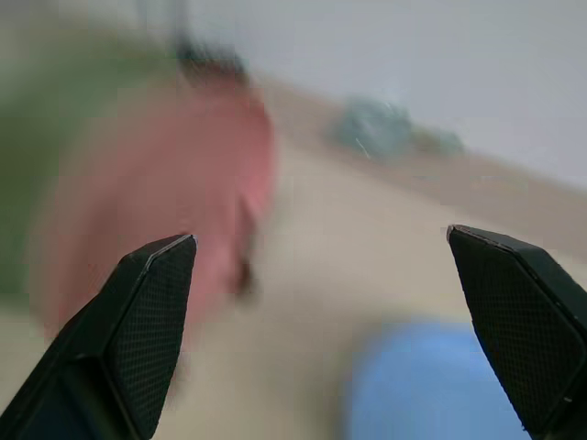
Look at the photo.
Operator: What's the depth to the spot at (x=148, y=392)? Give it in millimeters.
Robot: around 70mm
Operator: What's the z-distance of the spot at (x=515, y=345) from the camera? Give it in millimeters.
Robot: around 73mm
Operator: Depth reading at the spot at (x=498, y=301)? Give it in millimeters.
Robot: around 78mm
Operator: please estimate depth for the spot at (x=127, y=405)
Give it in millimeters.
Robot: around 63mm
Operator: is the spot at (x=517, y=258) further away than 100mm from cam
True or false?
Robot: false
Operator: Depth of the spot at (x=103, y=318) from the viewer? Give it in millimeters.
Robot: around 61mm
